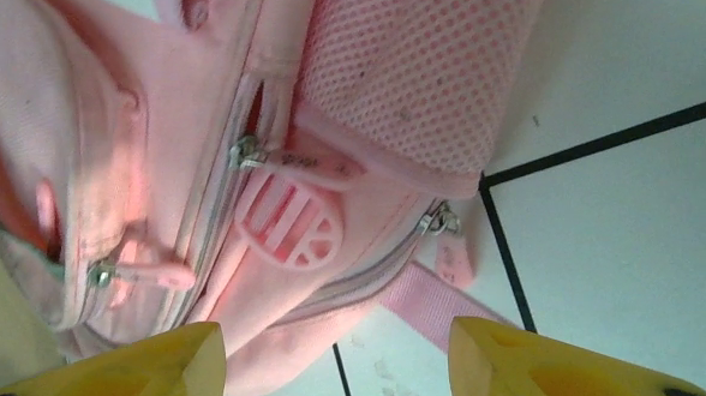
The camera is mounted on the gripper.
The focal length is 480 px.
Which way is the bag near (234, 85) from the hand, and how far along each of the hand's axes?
31 mm left, 29 mm up, 80 mm forward
